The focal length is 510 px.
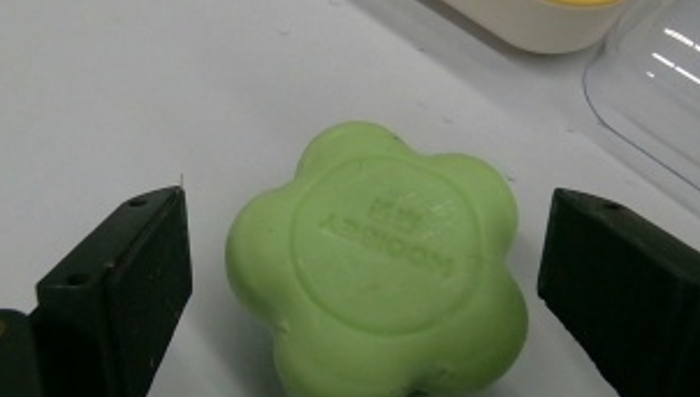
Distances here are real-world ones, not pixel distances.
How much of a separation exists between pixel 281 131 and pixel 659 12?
0.138 m

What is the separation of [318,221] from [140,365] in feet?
0.143

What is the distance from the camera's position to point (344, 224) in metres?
0.101

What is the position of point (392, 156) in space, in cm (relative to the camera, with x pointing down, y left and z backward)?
(-0.9, -0.9, -11.0)

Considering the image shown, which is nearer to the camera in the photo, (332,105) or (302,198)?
(302,198)

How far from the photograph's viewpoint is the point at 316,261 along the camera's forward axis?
0.320 feet

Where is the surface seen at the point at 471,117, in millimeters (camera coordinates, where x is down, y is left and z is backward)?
(-25, -37, -158)

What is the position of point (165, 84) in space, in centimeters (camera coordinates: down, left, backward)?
(-3.7, 5.9, -15.9)

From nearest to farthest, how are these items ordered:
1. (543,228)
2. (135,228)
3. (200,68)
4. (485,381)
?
1. (135,228)
2. (485,381)
3. (543,228)
4. (200,68)

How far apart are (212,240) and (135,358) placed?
67 millimetres

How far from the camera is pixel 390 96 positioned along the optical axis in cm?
16.1

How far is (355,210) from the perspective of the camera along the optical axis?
0.337 ft

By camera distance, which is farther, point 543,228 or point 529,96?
point 529,96

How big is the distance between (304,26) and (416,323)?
0.385 ft

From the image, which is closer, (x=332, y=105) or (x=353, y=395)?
(x=353, y=395)

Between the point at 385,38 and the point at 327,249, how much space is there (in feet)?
0.325

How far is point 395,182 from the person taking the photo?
10.6 centimetres

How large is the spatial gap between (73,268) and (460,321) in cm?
6.6

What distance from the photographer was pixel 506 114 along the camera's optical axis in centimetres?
15.9

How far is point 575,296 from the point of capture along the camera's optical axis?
0.090 meters

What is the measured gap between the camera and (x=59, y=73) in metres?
0.159

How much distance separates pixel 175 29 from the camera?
17.0 centimetres

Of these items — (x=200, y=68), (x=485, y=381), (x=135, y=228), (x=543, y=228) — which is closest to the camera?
(x=135, y=228)
